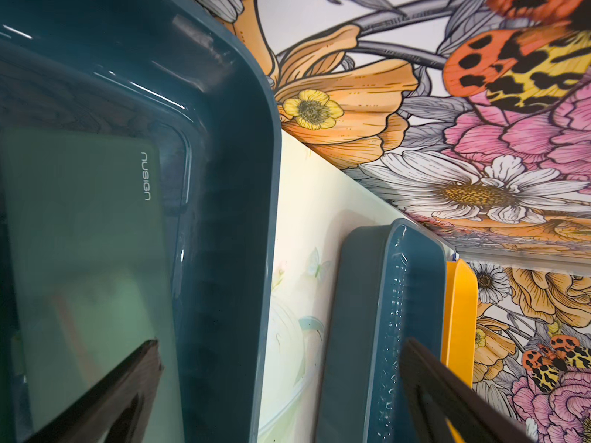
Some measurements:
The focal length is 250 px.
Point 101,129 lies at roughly 144 mm from the camera.
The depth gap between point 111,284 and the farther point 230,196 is 37 mm.
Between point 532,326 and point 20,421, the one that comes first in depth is point 20,421.
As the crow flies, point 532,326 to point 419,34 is 913 mm.
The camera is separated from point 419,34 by 145 mm.
